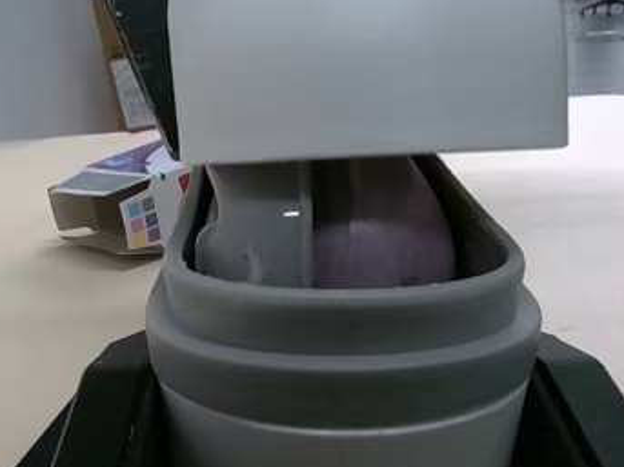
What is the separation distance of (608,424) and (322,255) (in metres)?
0.031

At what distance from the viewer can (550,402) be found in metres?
0.072

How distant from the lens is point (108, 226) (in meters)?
0.326

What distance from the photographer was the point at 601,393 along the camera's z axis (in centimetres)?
7.2

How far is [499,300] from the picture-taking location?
0.067 metres

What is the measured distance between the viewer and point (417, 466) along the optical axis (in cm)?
6.6

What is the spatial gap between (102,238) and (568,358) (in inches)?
11.24

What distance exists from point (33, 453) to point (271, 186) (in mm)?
34

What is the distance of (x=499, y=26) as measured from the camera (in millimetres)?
69

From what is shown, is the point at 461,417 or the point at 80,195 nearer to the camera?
the point at 461,417

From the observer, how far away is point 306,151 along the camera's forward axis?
63 mm

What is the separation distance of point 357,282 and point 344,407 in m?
0.013

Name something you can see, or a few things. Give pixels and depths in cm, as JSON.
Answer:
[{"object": "lid", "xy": [366, 15], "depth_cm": 6.5}, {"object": "purple soap", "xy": [382, 244], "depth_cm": 7.0}]

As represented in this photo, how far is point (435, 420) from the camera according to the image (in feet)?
0.212

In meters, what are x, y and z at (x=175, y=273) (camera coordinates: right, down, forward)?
(-0.013, 0.004, 0.069)

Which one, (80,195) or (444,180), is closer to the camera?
(444,180)

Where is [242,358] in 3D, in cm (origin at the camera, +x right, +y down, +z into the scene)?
(-0.6, 1.1, 6.4)

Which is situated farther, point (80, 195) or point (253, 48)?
point (80, 195)
